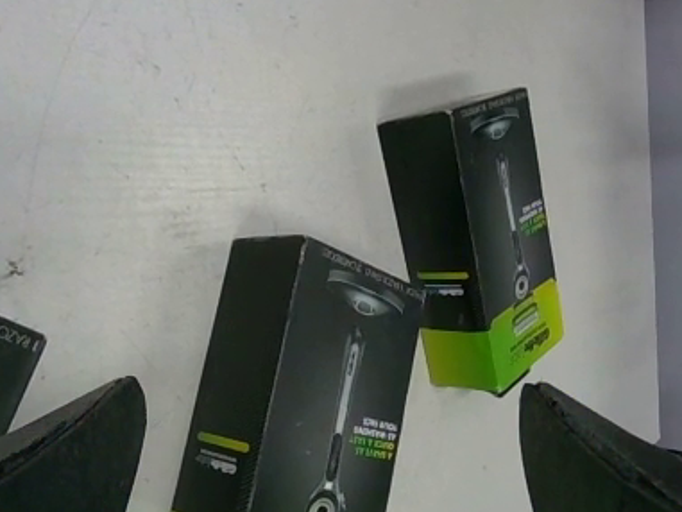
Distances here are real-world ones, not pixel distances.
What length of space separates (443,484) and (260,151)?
0.270 metres

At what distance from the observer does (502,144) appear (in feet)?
1.480

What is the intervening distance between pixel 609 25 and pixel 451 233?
15.65 inches

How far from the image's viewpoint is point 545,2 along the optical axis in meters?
0.609

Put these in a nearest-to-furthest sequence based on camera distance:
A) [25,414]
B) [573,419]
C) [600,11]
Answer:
[573,419], [25,414], [600,11]

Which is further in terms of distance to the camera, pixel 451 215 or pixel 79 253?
pixel 451 215

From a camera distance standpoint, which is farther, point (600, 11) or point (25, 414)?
point (600, 11)

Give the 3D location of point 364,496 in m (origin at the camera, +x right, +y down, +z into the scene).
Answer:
(0.012, 0.123, 0.351)

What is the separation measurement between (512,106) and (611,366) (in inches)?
14.05

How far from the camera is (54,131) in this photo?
11.79 inches

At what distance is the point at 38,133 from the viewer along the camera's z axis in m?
0.295

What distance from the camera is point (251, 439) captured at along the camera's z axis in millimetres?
308

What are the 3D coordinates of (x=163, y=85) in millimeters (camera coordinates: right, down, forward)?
(-83, -80, 338)

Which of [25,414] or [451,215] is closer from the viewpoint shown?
[25,414]

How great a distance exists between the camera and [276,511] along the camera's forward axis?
0.308 m

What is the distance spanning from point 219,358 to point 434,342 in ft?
0.576

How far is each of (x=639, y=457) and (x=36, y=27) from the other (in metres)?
0.287

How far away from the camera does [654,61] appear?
2.698 feet

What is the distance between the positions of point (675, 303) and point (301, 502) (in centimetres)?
67.1

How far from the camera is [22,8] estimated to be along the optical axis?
292 millimetres

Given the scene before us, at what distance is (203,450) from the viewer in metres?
0.327

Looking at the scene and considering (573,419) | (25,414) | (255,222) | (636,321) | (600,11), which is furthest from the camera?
(636,321)

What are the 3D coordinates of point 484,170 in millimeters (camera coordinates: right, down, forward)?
(88, -52, 435)
